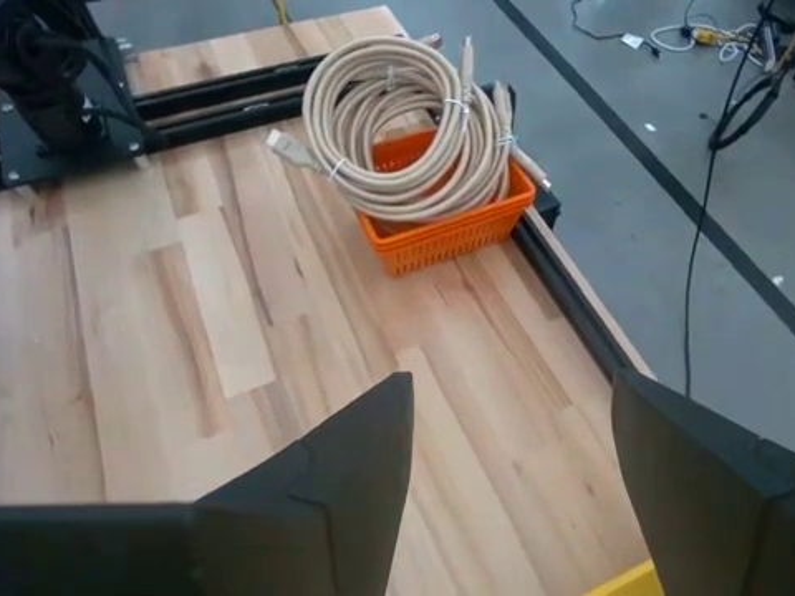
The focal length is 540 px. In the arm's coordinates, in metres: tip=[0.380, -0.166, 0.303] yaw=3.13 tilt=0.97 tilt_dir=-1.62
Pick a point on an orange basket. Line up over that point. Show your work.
Orange basket: pixel (452, 240)
Spot straight below the gripper: (456, 589)
Gap right in the picture ≈ -0.009 m
Gap up in the picture ≈ 0.273 m
Picture right, in the arm's axes = (cos(yaw), sin(yaw)) = (cos(3.13), sin(3.13)) = (-1.000, 0.012)
Picture up, in the arm's axes = (-sin(yaw), cos(yaw)) = (-0.012, -1.000)
Move = gap right × picture right + gap up × picture up = -0.009 × (-1.000, 0.012) + 0.273 × (-0.012, -1.000) = (0.006, -0.273) m
New position = tip + move = (0.380, -0.166) + (0.006, -0.273) = (0.386, -0.439) m
Length of the move = √(0.006² + (-0.273)²) = 0.273 m
Lined up to begin with (within 0.02 m)? 0.273 ≥ 0.02, so no
